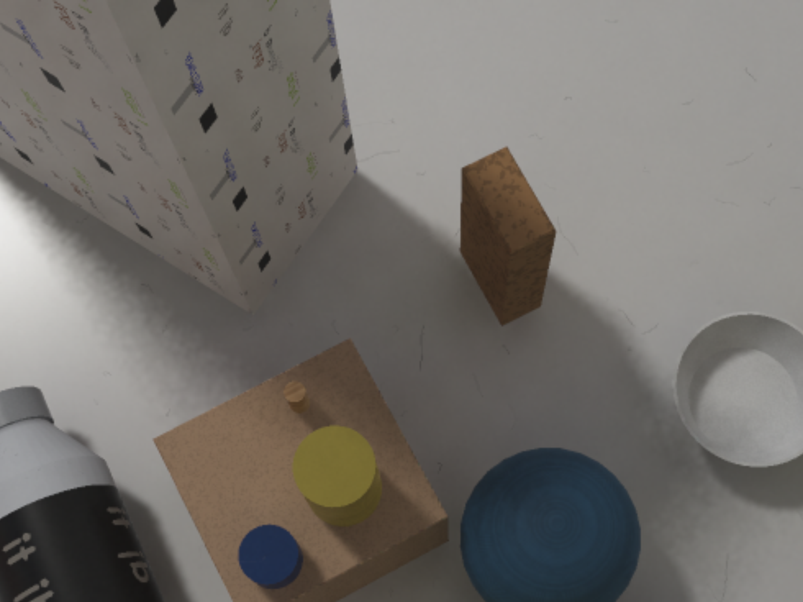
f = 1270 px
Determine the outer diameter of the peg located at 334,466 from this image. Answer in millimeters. 27 mm
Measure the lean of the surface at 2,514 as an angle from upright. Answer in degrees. 71°
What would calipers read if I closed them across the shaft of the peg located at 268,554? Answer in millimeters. 20 mm
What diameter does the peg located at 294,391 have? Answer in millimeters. 8 mm
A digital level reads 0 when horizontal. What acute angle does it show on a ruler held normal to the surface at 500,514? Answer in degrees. 53°
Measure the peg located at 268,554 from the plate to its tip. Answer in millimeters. 15 mm
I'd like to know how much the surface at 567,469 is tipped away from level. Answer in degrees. 40°
